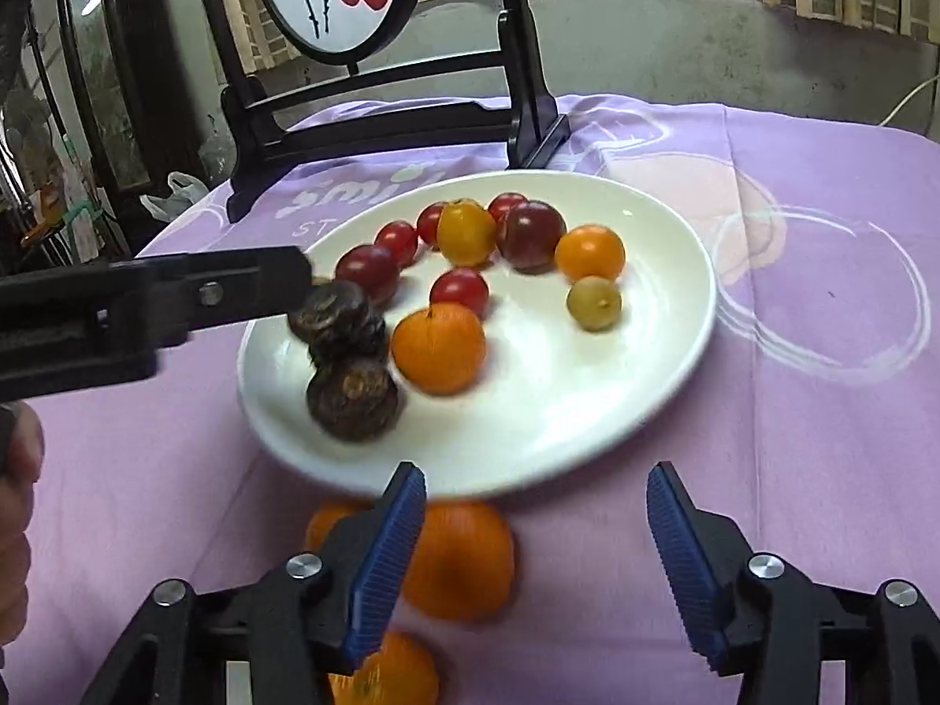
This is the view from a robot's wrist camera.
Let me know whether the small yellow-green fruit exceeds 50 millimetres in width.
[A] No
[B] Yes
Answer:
[A] No
